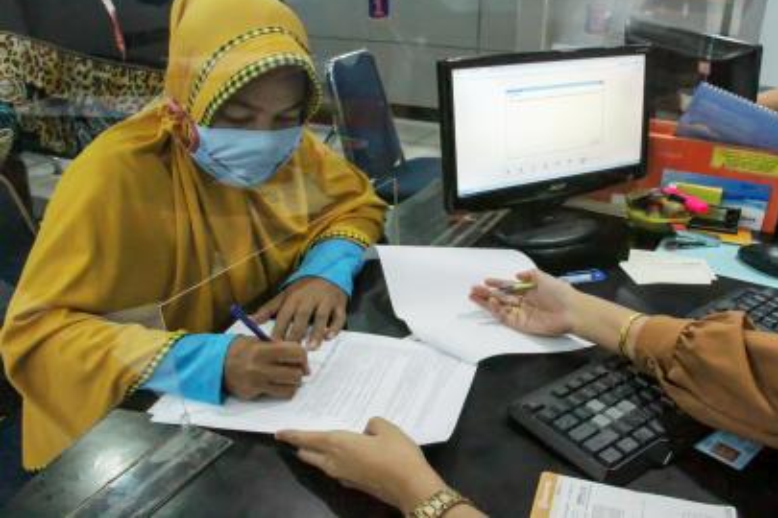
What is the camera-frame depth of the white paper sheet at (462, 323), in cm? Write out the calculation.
Opposite edges: (376, 247), (590, 344)
True span parallel to the image plane ≈ 38.2 cm
Span in pixels = √((590 - 376)² + (344 - 247)²) = 235 px
Focal length ≈ 680 px
Distance from the camera = focal length × true span / span in pixels = 680 × 38.2 / 235 = 110.5 cm
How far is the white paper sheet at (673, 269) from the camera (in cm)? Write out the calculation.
Opposite edges: (619, 266), (713, 270)
True span parallel to the image plane ≈ 17.8 cm
Span in pixels = √((713 - 619)² + (270 - 266)²) = 94 px
Distance from the camera = focal length × true span / span in pixels = 680 × 17.8 / 94 = 128.8 cm
